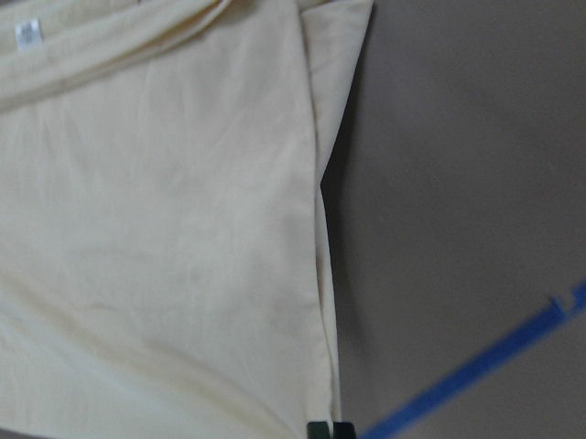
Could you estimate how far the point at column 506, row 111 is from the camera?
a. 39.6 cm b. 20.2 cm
b
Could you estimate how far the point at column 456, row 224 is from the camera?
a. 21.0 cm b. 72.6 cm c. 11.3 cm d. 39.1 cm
a
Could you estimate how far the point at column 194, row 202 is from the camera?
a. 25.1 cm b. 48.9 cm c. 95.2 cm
a
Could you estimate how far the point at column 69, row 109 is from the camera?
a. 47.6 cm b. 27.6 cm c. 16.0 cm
b
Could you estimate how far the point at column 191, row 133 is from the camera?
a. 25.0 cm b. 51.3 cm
a
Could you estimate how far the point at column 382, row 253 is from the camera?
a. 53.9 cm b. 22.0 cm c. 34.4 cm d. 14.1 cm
b
